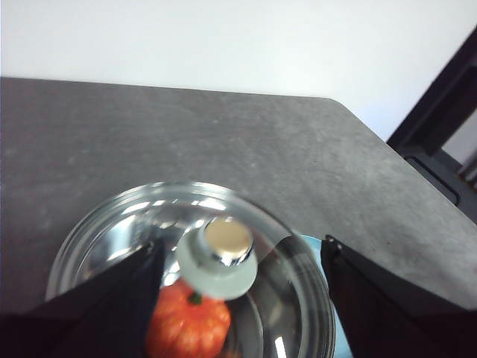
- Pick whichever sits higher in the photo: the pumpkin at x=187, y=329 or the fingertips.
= The fingertips
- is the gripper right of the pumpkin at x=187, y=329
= Yes
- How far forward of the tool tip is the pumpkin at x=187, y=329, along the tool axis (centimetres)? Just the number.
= 12.4
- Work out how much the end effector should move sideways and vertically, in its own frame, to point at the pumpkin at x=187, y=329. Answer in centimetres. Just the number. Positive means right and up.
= -5.0, -15.3
